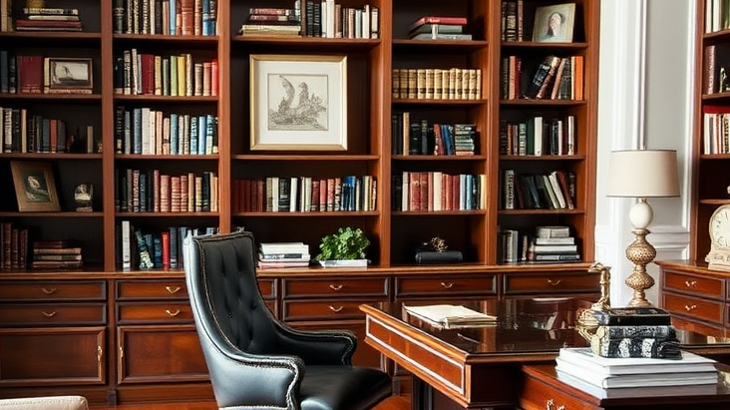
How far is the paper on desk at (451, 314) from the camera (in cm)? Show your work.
Edges: (405, 308), (495, 322)
Real span: about 33.7 cm
Span in the image = sqrt((495 - 405)^2 + (322 - 308)^2) = 91 px
Focal length: about 1030 px
Depth = focal length * real span / span in the image = 1030 * 33.7 / 91 = 381.4 cm
